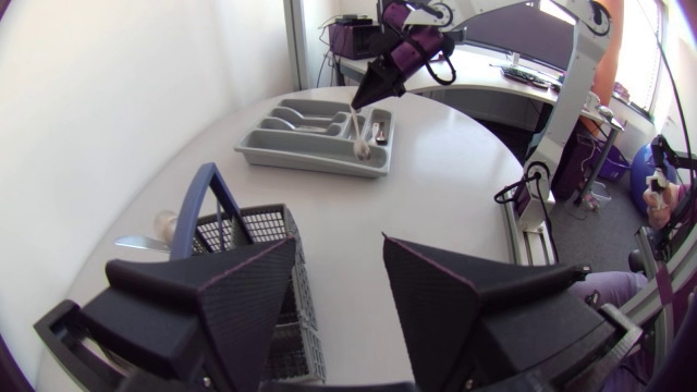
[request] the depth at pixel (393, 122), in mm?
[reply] 638 mm.
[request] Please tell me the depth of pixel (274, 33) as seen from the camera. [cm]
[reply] 104.5 cm.
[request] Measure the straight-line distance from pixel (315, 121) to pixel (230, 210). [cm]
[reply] 44.9 cm.
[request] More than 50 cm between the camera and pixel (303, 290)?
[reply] No.
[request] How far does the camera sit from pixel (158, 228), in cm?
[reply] 25.5 cm.
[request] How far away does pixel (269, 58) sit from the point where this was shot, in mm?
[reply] 1060 mm.
